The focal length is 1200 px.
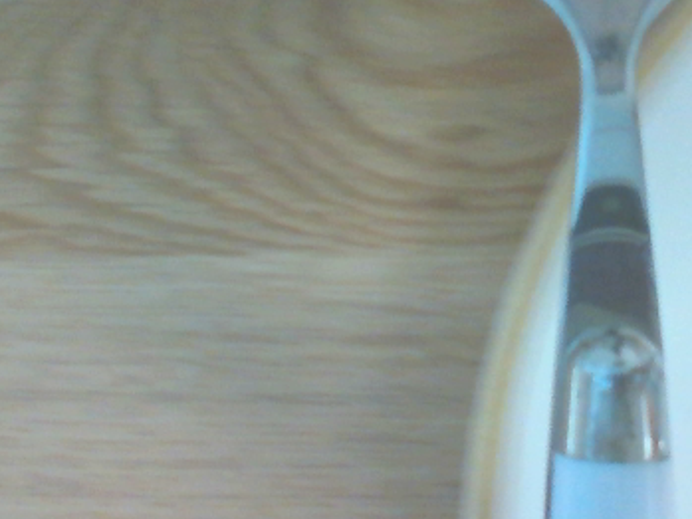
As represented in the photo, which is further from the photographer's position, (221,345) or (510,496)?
(221,345)

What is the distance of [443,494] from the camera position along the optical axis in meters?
0.208

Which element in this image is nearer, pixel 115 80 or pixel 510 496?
pixel 510 496

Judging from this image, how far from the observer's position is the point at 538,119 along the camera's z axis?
210mm

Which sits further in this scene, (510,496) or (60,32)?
(60,32)

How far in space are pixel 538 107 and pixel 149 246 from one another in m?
0.074

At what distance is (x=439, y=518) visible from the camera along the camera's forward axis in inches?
8.20

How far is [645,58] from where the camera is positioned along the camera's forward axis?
185mm

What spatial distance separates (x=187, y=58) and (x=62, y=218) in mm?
37

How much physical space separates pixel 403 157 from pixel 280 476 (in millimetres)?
60

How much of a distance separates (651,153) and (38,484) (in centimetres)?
12.2

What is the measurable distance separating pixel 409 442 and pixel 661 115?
0.232 ft

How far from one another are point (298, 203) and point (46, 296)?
4.9 cm

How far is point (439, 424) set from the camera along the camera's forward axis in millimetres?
209

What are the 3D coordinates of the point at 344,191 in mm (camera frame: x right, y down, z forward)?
(0, -12, 214)

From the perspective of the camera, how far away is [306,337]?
0.214 m

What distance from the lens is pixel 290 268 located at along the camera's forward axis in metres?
0.215

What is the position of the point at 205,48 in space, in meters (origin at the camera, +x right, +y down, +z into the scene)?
(-0.026, -0.039, 0.220)

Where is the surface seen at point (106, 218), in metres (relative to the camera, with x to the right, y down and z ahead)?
(-0.044, -0.007, 0.220)

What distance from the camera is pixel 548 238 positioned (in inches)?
7.30

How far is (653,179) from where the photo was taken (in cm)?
18.4
